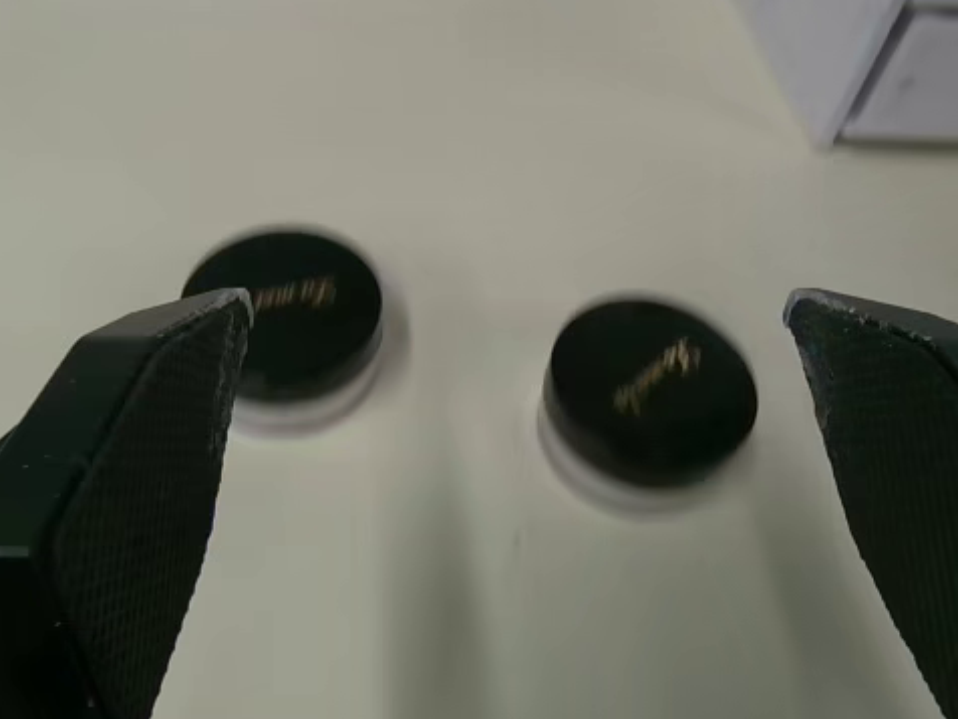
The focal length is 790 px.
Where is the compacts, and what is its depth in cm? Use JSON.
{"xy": [288, 321], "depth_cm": 19.9}
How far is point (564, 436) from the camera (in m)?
0.191
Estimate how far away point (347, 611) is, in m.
0.174
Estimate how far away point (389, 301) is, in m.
0.235
